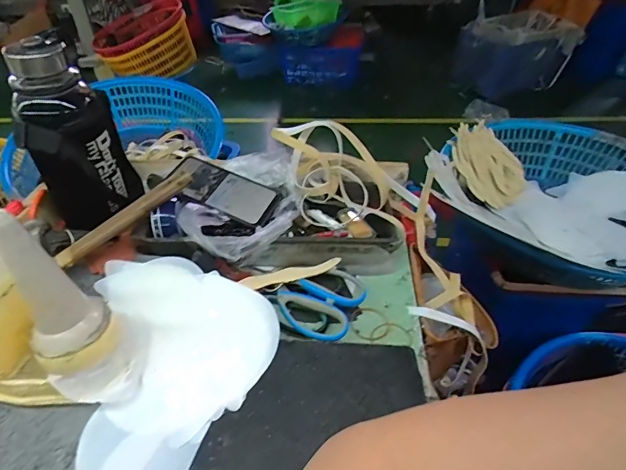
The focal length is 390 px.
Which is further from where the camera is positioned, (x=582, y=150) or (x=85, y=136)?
(x=582, y=150)

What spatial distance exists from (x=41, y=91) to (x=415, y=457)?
0.534m

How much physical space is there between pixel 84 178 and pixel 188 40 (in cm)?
235.2

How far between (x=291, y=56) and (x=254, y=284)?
2157mm

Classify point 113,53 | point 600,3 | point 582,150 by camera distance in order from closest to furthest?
point 582,150 → point 600,3 → point 113,53

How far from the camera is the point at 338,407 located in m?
0.378

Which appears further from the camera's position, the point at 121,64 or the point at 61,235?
the point at 121,64

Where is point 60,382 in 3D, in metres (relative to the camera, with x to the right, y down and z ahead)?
(-0.230, 0.134, 0.341)

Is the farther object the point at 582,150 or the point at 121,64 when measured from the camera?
the point at 121,64

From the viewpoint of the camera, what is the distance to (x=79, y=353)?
34.2 cm

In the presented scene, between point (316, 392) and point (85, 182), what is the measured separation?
1.233ft

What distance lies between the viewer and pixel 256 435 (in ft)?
1.172

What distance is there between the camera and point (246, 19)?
257.8 cm

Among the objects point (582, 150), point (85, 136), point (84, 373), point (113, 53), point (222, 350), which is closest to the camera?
point (84, 373)

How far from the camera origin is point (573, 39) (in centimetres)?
195.5

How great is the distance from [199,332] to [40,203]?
338mm

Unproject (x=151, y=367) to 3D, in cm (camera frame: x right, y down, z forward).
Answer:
(-16.6, 13.6, 38.9)

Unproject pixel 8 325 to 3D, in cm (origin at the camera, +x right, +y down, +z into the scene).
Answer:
(-26.9, 8.0, 32.8)

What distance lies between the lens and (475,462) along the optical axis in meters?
0.208

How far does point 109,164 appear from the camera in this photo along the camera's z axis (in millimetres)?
522

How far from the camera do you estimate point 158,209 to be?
0.506 m

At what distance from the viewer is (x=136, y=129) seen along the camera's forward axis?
1146mm

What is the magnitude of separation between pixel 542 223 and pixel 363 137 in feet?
5.420
